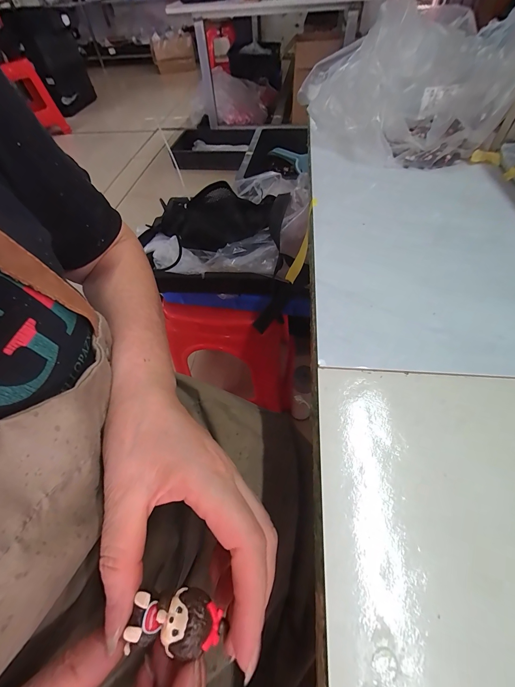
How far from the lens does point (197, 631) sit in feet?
0.442

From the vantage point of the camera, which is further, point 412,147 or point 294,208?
point 294,208

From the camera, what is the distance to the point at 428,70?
407mm

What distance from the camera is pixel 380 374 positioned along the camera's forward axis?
210 mm

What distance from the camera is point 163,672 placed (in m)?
0.153

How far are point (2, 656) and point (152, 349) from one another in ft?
0.519

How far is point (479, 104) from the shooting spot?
0.321 metres

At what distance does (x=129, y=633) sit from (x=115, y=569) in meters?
0.026

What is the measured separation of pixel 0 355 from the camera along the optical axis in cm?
12.8

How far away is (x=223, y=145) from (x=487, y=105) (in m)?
2.462

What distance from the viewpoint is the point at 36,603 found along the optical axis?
0.396 ft

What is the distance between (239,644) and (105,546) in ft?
0.249

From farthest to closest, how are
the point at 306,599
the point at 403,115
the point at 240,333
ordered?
the point at 240,333, the point at 403,115, the point at 306,599

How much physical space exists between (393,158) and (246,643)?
0.470 metres

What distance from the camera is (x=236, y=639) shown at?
12.7 cm

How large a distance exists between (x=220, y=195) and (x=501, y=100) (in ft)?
1.386

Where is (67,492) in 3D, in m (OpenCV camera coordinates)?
(-0.096, 0.075, 0.147)

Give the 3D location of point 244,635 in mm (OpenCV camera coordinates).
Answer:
(-6, 124, 126)

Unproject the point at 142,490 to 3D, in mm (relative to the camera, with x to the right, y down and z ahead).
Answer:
(-62, 78, 156)

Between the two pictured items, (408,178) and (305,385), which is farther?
(305,385)

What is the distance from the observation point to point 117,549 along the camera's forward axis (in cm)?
14.3

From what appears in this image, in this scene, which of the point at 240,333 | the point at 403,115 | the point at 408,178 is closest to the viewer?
the point at 408,178
